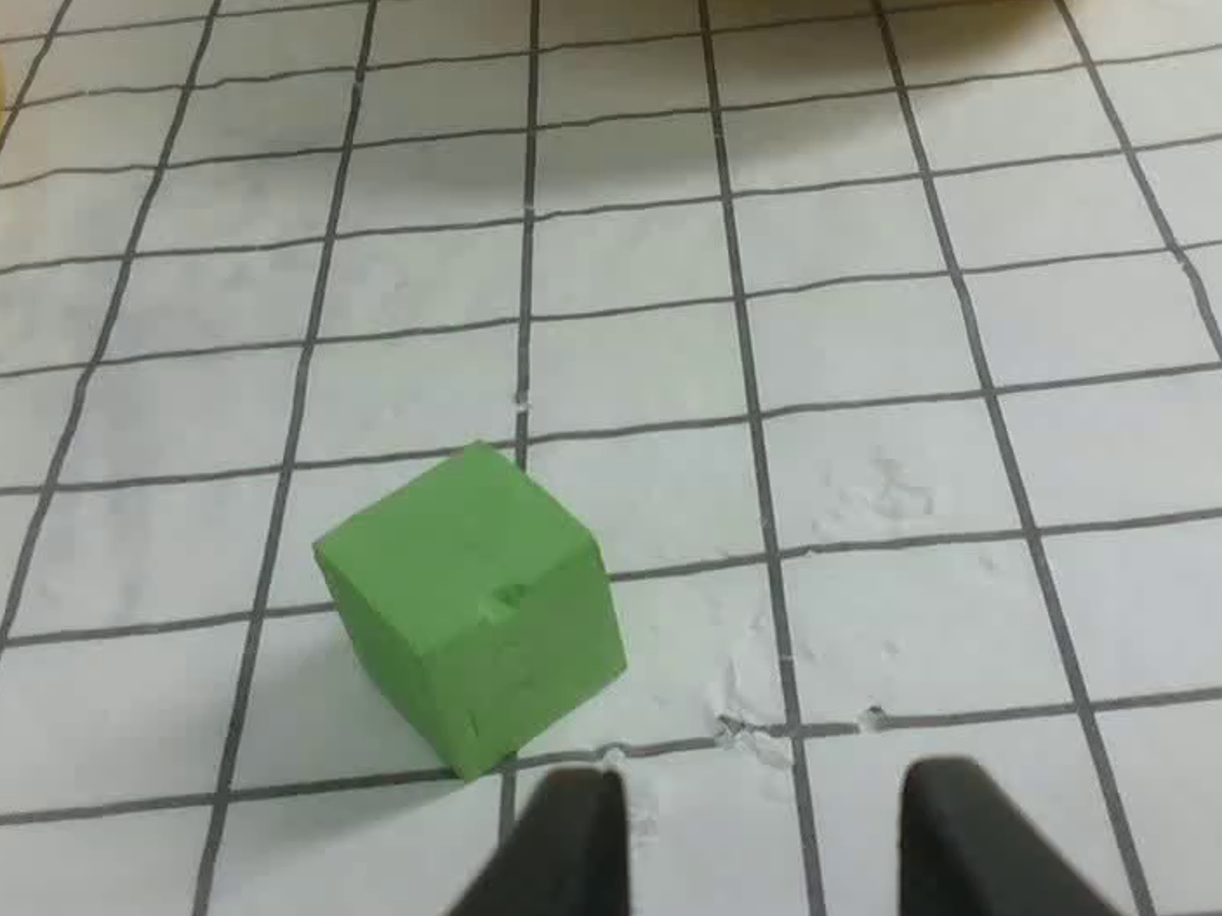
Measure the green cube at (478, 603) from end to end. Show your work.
Real size ≈ 4.5 cm
Edges: (395, 490), (562, 717)
Size in the image = √((562 − 395)² + (717 − 490)²) = 282 px
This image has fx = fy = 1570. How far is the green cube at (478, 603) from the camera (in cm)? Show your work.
Depth = focal length × real size ÷ size in the image = 1570 × 4.5 ÷ 282 = 25.1 cm
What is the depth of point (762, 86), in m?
0.398
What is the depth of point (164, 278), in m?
0.363
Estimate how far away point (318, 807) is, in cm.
25.0
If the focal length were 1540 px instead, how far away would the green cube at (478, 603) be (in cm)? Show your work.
Depth = focal length × real size ÷ size in the image = 1540 × 4.5 ÷ 282 = 24.6 cm
